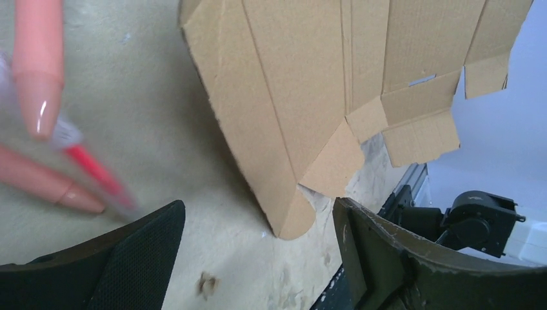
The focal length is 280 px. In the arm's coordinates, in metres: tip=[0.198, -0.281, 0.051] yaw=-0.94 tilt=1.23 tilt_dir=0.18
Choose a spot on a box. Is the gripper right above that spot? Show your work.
Box: at (327, 72)
Going straight down, the gripper lands at: (212, 202)
Gap right in the picture ≈ 0.059 m
Gap up in the picture ≈ 0.094 m
Picture right, in the arm's axes = (cos(yaw), sin(yaw)) = (cos(-0.94), sin(-0.94)) = (0.590, -0.808)
Picture up, in the arm's axes = (-sin(yaw), cos(yaw)) = (0.808, 0.590)
Move = gap right * picture right + gap up * picture up = 0.059 * (0.590, -0.808) + 0.094 * (0.808, 0.590) = (0.111, 0.008) m
New position = tip + move = (0.198, -0.281) + (0.111, 0.008) = (0.309, -0.273) m
Distance to move = sqrt(0.111^2 + 0.008^2) = 0.111 m
Lined up (within 0.02 m)? 0.111 >= 0.02, so no
